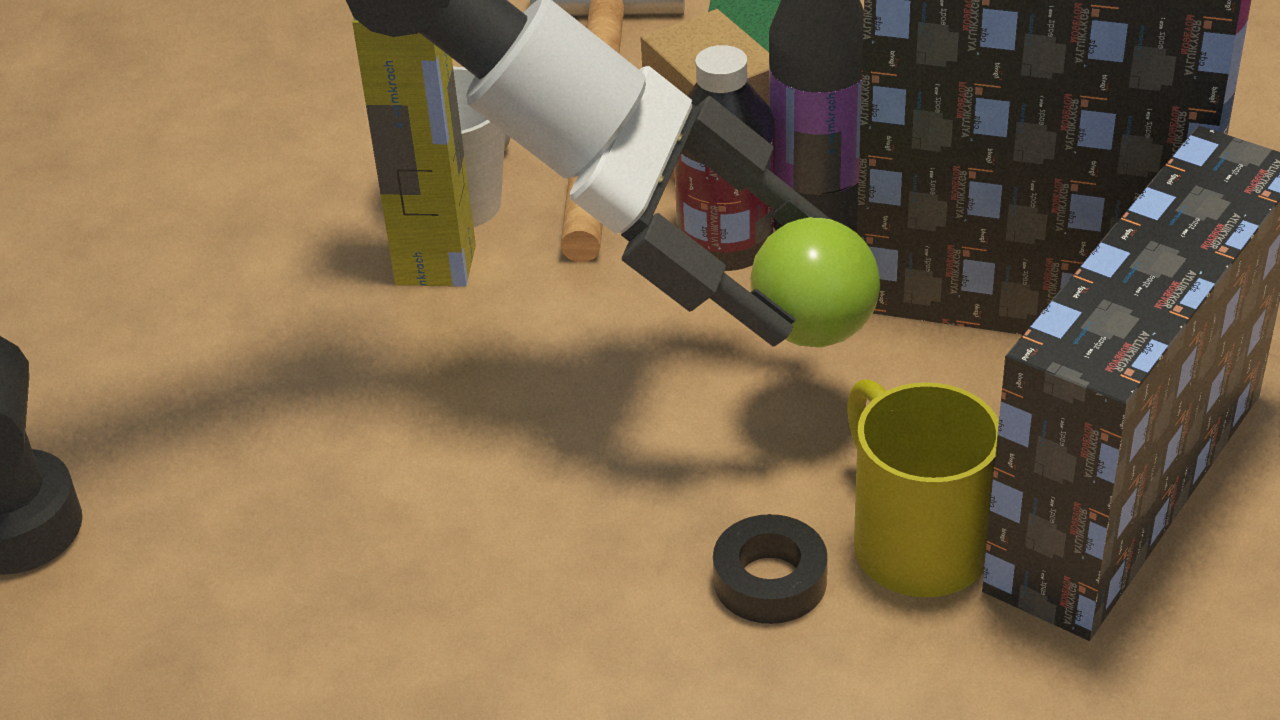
At what distance from the camera does pixel x=684, y=592 appear? No need to be exact.
42 inches
Find the depth of the mug near x=916, y=513. No need to be exact.
40 inches
Relative to the camera, is pixel x=1117, y=417 farther off than pixel x=806, y=147? Answer yes or no.
no
Is pixel x=355, y=127 more in the foreground than the box near x=1134, y=382? Answer yes or no.
no
